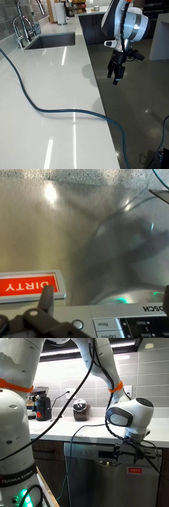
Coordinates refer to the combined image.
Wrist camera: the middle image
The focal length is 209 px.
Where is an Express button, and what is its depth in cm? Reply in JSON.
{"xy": [109, 334], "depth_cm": 21.8}
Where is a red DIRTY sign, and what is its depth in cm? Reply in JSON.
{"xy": [21, 285], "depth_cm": 27.1}
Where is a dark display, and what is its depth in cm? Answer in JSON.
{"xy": [141, 326], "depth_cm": 23.2}
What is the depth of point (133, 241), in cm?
42.7
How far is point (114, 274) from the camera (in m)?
0.324
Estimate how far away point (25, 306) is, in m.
0.245
